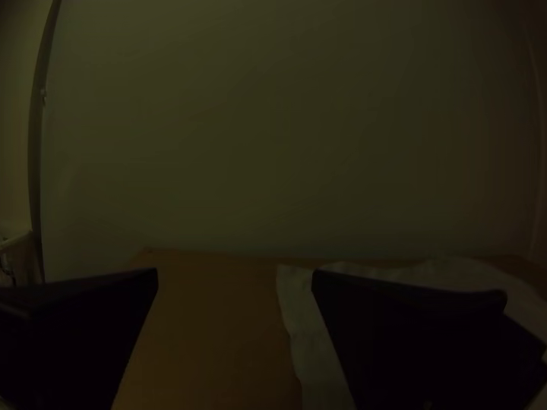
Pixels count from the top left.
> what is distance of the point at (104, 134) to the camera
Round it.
51 cm
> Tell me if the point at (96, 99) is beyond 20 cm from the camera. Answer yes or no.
Yes
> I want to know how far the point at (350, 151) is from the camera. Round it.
57 cm
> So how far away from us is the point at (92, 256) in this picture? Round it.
56 cm
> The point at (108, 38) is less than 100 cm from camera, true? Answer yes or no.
Yes
